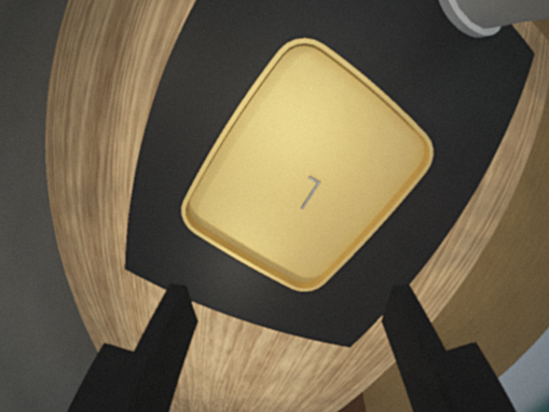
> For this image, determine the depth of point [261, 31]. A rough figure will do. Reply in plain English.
Seen from the camera, point [261, 31] lies at a depth of 19cm.
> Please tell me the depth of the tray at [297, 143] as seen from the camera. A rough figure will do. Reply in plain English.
The distance between the lens and the tray at [297, 143] is 24cm.
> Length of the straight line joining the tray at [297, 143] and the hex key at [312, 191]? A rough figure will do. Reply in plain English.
Going straight from the tray at [297, 143] to the hex key at [312, 191] covers 5cm.
